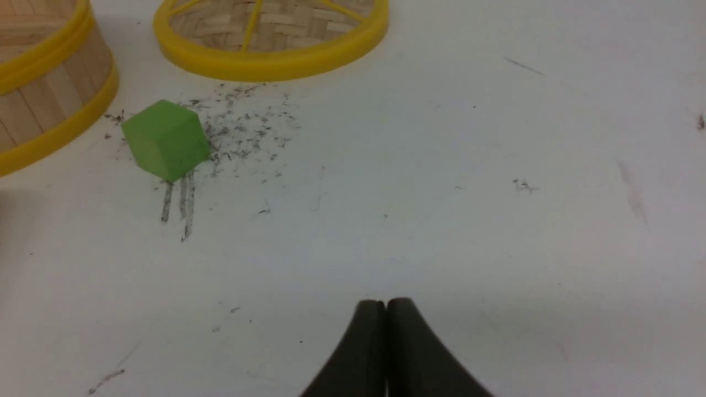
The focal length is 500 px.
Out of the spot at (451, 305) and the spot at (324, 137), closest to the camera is the spot at (451, 305).
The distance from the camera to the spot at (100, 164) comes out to 34.9 cm.
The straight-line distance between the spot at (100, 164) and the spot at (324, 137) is 15.7 cm.
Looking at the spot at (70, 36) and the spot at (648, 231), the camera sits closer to the spot at (648, 231).
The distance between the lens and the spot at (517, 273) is 27.5 cm.
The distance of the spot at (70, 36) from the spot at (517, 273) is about 33.8 cm.
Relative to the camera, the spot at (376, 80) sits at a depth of 42.3 cm.
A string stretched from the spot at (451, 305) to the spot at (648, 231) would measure 13.0 cm.
